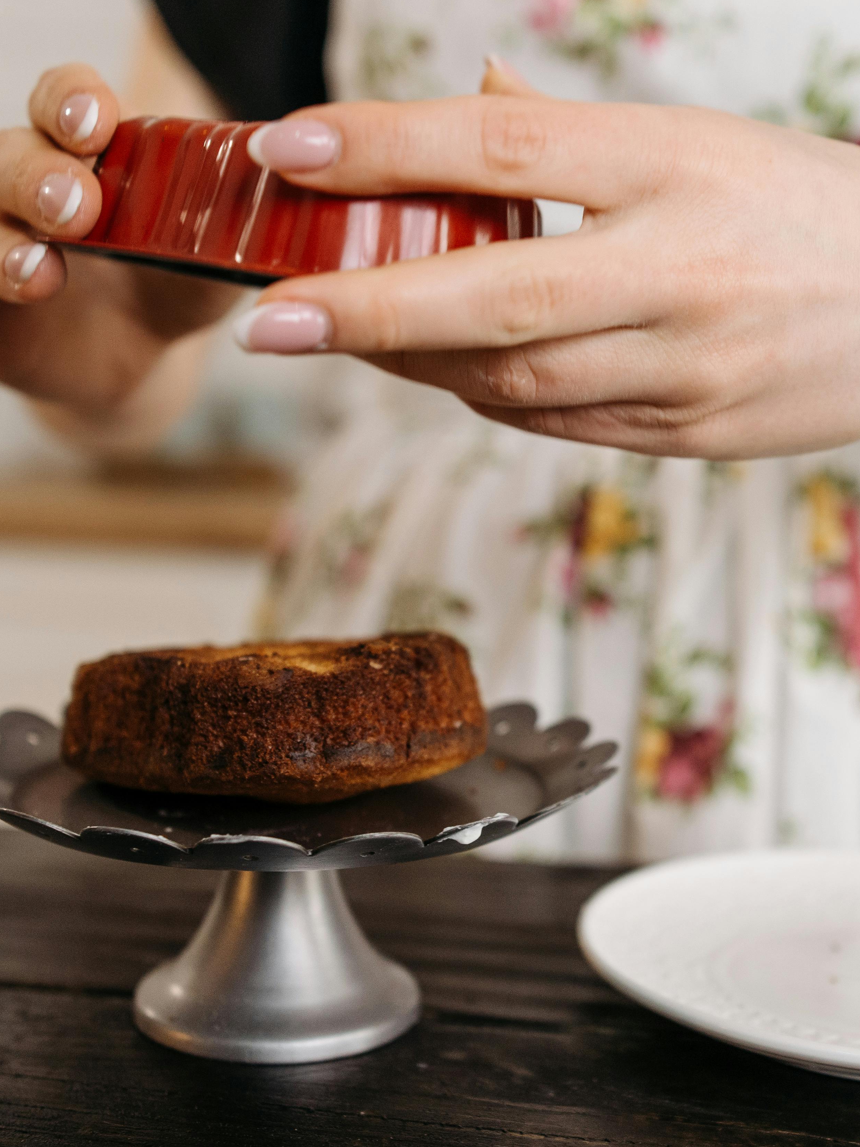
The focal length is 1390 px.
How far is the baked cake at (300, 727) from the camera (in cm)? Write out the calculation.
Opposite edges: (62, 735), (484, 711)
Actual size ≈ 15.5 cm
Size in the image = √((484 - 62)² + (735 - 711)²) = 423 px
Distance = focal length × actual size / size in the image = 1390 × 15.5 / 423 = 50.9 cm
